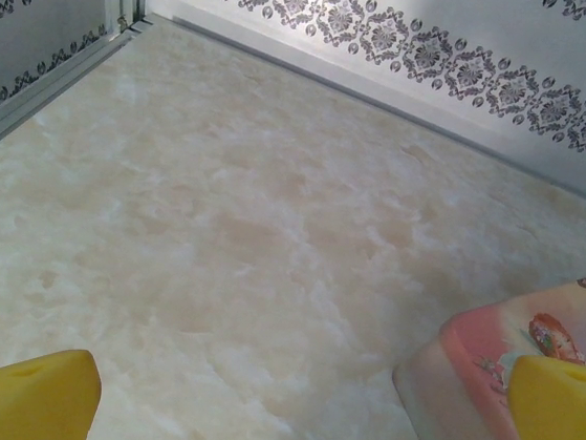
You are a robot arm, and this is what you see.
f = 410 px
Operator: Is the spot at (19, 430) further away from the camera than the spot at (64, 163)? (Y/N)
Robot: N
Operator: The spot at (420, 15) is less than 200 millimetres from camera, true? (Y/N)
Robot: N
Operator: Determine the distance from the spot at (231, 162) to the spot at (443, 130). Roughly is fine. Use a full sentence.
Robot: distance from the spot at (231, 162) to the spot at (443, 130) is roughly 321 millimetres
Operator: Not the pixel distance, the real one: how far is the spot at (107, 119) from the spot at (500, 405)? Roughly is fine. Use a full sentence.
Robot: The spot at (500, 405) lies at a distance from the spot at (107, 119) of about 393 millimetres.
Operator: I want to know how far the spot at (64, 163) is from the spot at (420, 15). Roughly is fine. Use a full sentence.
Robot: As the crow flies, the spot at (64, 163) to the spot at (420, 15) is 423 millimetres.
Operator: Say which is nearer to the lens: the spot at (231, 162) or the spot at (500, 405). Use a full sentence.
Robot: Between the spot at (231, 162) and the spot at (500, 405), the one that comes first in depth is the spot at (500, 405).
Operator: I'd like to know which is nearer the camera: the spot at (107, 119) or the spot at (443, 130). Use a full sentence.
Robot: In the depth comparison of the spot at (107, 119) and the spot at (443, 130), the closer one is the spot at (107, 119).
